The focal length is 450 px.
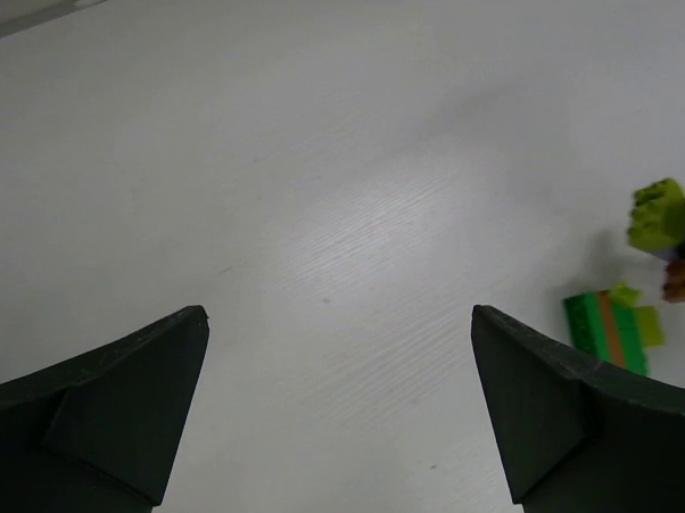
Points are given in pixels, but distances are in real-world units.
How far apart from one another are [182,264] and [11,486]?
29.1 cm

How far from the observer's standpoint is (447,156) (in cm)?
39.4

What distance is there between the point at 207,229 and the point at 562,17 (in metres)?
0.410

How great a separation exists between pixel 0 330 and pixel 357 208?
28.1 centimetres

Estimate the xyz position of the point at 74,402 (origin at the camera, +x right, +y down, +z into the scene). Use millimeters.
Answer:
(-50, 27, 82)

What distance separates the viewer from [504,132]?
406 mm

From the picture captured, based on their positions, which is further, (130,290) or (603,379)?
(130,290)

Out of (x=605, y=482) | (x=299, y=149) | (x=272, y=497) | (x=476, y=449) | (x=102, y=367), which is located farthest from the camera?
(x=299, y=149)

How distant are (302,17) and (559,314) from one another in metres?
0.353

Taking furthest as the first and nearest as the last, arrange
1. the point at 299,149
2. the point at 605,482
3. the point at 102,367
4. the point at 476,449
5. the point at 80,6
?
1. the point at 80,6
2. the point at 299,149
3. the point at 476,449
4. the point at 102,367
5. the point at 605,482

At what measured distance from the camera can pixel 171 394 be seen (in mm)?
124

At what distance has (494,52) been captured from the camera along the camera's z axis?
429 mm

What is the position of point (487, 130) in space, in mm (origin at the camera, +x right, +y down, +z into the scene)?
(133, -115, 405)

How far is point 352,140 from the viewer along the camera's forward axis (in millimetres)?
390

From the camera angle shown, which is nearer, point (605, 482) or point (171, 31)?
point (605, 482)

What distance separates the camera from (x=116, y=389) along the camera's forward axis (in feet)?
0.316

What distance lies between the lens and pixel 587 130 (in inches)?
16.38

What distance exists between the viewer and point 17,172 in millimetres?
356

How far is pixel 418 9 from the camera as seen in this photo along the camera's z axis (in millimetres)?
435

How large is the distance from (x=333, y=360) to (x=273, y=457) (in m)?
0.082

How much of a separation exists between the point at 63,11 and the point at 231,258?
0.282 metres

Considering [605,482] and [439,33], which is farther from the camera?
[439,33]

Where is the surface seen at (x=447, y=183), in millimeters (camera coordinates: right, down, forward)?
(92, -63, 387)
